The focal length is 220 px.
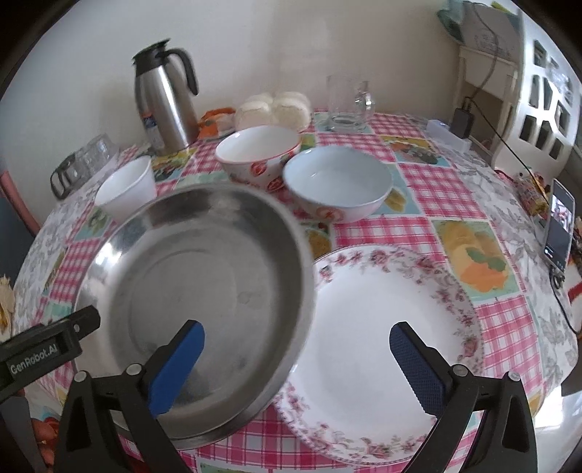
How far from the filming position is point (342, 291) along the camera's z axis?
18.8 centimetres

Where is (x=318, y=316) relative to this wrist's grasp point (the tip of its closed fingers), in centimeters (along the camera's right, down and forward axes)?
(1.8, 1.2, 4.9)

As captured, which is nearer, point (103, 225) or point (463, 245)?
point (463, 245)

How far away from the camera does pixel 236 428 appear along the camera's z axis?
0.083m

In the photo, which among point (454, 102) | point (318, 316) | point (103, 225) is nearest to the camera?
point (318, 316)

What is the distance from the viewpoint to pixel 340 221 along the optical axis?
20.9 cm

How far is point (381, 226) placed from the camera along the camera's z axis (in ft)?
0.788

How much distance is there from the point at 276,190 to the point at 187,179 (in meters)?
0.166

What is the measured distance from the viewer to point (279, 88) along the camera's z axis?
0.474m

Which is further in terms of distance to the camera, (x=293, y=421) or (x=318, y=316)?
(x=318, y=316)

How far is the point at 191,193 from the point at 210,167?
0.537 feet

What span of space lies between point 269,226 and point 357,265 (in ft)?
0.274

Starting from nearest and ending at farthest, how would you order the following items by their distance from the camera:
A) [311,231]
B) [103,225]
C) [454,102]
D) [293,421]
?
1. [293,421]
2. [311,231]
3. [103,225]
4. [454,102]

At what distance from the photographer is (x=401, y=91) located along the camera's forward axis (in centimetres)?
45.2

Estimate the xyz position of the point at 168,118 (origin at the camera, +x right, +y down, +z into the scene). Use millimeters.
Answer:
(-268, -292, 350)

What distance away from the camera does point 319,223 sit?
0.249 m

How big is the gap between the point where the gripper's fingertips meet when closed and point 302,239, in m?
0.055

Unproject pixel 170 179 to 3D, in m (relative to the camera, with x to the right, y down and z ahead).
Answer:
(-0.223, -0.139, 0.340)

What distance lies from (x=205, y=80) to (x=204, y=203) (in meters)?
0.502

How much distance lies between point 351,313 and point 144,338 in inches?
7.05

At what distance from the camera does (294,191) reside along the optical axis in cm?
20.0

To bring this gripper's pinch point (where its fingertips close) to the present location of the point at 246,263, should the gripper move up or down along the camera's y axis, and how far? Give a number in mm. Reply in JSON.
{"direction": "up", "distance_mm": 31}

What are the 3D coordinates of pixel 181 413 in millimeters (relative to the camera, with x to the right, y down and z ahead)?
(-76, 106, 108)

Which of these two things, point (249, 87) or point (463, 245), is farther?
point (249, 87)

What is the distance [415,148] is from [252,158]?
0.990 feet

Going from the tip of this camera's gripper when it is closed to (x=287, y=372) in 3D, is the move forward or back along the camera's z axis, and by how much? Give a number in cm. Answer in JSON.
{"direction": "back", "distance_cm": 2.7}

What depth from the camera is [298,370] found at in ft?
0.494
